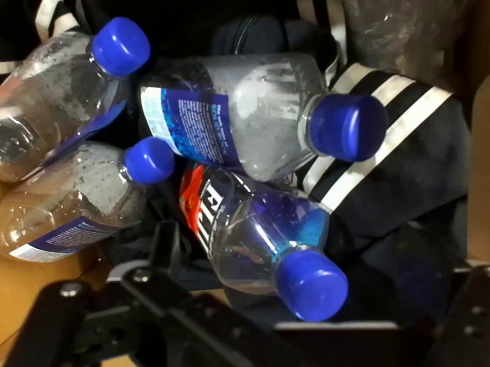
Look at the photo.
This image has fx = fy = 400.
<question>Do you know how wide the blue cap near (120, 42) is?</question>
<answer>0.034 m</answer>
<question>Determine the distance from the blue cap near (120, 42) to the bottle near (59, 98).</question>
<answer>0.057 m</answer>
